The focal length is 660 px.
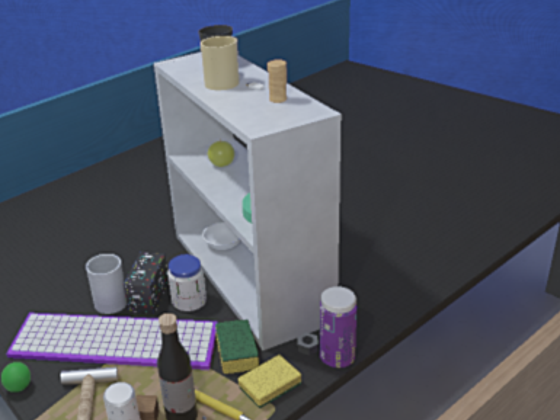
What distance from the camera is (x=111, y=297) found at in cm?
143.2

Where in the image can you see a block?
[147,410]

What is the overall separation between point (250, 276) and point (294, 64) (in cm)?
127.6

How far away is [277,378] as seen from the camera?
49.48 inches

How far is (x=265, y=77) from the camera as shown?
1.346 metres

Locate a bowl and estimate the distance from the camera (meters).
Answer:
(220,237), 1.669 meters

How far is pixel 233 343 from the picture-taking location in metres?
1.318

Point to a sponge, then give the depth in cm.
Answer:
(236,346), 131.1 cm

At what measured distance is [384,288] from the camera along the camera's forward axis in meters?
1.522

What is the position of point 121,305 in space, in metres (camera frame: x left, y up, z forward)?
(0.358, -0.219, 1.461)

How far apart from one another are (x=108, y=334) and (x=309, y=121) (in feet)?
2.055

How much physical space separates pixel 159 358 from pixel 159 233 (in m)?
0.645

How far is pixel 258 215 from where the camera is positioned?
118.7 cm

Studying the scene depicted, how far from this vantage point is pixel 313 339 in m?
1.357

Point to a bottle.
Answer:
[175,377]

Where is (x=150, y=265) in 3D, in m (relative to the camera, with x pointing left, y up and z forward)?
(0.294, -0.127, 1.474)

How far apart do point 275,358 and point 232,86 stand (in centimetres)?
54.0

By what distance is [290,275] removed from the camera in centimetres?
129.6
